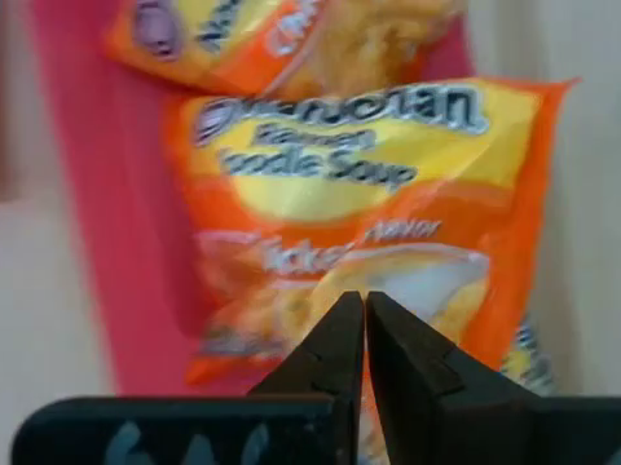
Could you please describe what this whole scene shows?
Orange and yellow packets of Maruchan ramen noodle soup are lying in a red container on a pale surface. A dark gripper reaches in from the bottom of the picture, in front of the central packet. The image is rather blurry.
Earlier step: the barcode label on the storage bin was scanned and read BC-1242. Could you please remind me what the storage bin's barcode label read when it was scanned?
The storage bin's barcode label read BC-1242.
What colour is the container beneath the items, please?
Pinkish red
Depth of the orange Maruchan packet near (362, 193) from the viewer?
11.9 centimeters from the camera.
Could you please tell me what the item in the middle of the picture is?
A packet of ramen noodle soup
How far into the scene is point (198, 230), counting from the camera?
14.2 centimeters from the camera.
